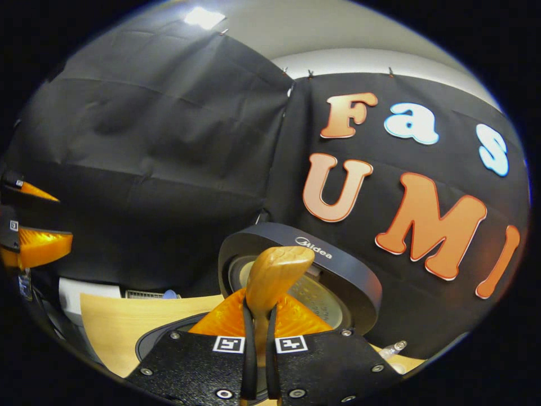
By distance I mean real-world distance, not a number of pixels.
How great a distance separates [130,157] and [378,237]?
101.6cm

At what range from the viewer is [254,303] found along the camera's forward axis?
0.097 m

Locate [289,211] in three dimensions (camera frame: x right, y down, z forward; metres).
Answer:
(0.101, 0.049, 0.959)

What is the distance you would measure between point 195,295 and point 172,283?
32.9 centimetres

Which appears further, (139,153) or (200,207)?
(200,207)

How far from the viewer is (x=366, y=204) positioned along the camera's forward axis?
0.624m

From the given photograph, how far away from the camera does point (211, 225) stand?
3.212 feet

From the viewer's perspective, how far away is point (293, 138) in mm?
1009

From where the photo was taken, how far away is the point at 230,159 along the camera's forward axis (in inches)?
37.83

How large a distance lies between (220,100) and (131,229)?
86.5cm

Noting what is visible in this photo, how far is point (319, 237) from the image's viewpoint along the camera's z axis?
0.765m

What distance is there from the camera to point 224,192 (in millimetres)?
957

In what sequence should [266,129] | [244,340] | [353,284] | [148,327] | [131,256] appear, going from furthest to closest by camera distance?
[266,129], [131,256], [148,327], [353,284], [244,340]

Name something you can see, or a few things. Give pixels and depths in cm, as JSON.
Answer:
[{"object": "spoon handle", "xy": [274, 273], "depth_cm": 9.3}]

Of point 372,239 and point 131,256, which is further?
point 131,256

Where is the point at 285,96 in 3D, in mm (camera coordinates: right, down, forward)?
(130, -890, 1127)

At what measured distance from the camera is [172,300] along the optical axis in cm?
44.8

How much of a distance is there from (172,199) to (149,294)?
0.889 meters
